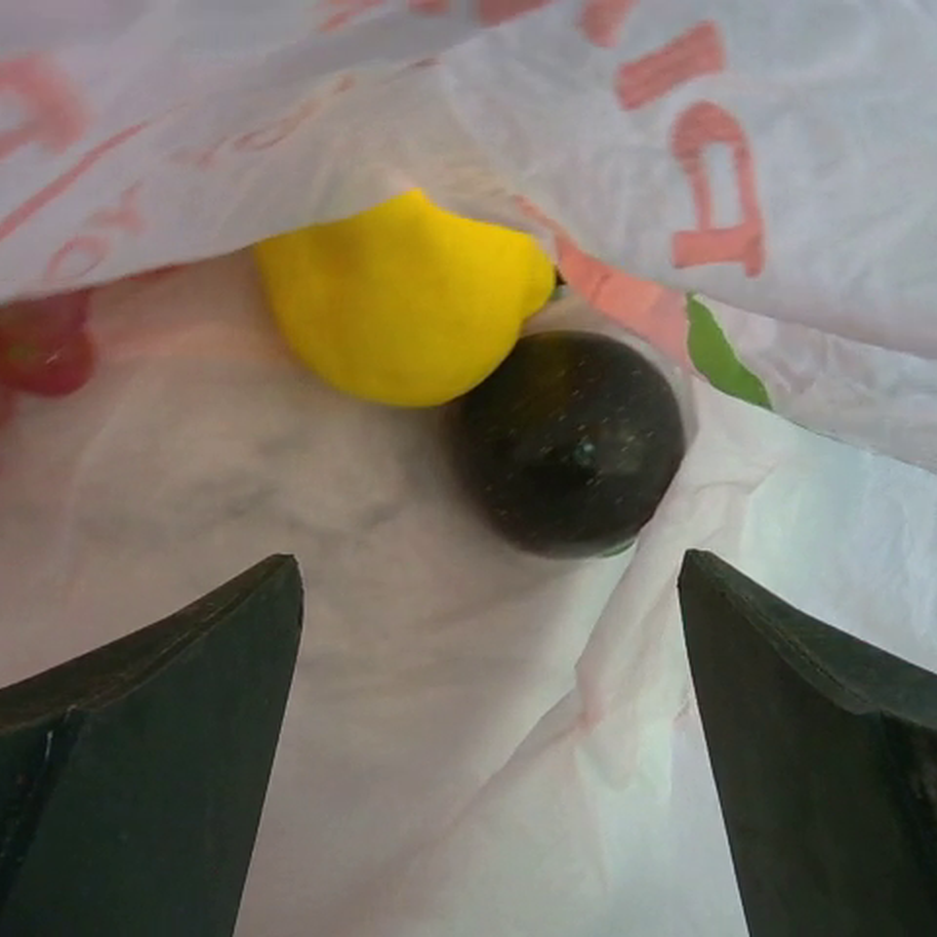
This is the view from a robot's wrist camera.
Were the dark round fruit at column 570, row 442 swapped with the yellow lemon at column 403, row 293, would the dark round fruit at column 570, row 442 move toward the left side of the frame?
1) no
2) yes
2

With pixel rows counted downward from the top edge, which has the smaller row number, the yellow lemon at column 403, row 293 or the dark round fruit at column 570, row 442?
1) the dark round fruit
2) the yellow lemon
2

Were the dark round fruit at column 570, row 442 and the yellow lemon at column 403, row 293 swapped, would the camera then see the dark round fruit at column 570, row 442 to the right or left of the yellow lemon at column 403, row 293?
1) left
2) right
1

